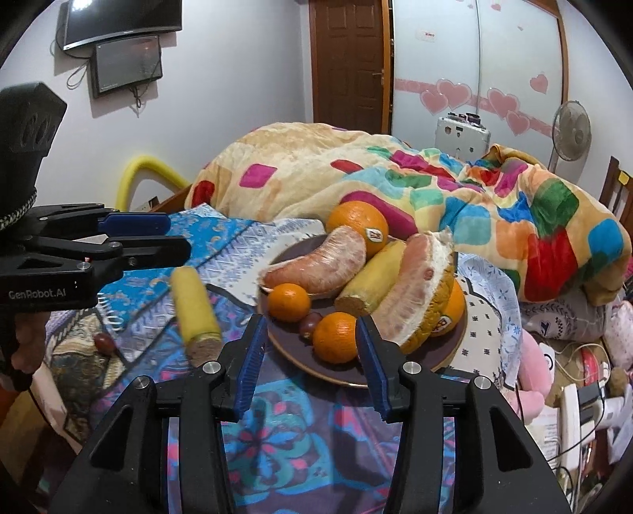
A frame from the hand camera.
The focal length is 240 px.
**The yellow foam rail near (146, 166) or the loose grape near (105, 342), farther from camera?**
The yellow foam rail.

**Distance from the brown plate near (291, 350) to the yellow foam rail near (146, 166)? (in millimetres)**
1352 millimetres.

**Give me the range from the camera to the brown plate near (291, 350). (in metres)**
0.169 metres.

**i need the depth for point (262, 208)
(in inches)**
20.8 inches.

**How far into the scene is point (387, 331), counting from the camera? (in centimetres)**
15.3 centimetres.

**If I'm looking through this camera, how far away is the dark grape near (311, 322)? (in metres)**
0.182 metres.

